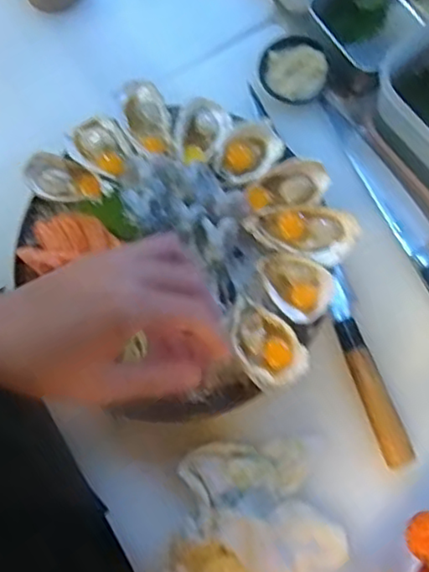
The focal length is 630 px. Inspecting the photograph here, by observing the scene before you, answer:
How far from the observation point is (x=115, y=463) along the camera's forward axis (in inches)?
22.31

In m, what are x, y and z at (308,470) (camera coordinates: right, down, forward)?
(0.086, 0.164, 0.578)

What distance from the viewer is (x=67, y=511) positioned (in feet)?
1.577

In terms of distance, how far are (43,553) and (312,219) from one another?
330mm

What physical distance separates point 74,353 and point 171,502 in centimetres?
24.3

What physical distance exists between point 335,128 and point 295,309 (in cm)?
22.6

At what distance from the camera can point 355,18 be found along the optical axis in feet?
2.162

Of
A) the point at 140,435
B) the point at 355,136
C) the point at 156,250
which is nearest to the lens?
the point at 156,250

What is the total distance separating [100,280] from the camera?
0.379m

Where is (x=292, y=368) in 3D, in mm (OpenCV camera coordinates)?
(65, 66, 516)

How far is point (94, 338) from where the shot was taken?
0.371 meters

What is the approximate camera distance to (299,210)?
21.15 inches

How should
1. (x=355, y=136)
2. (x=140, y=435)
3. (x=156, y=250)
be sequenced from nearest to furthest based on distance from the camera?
(x=156, y=250)
(x=140, y=435)
(x=355, y=136)

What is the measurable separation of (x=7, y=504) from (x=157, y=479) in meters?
0.136

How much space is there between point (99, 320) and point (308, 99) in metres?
0.372

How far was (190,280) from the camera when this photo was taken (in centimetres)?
40.5

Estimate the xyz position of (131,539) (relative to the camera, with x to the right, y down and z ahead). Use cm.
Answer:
(-6.9, 21.2, 55.1)

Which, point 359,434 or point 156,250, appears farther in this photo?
point 359,434

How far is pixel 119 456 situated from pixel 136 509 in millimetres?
47

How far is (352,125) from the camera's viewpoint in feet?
2.181

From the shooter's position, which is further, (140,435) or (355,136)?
(355,136)

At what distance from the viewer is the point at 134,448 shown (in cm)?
56.9
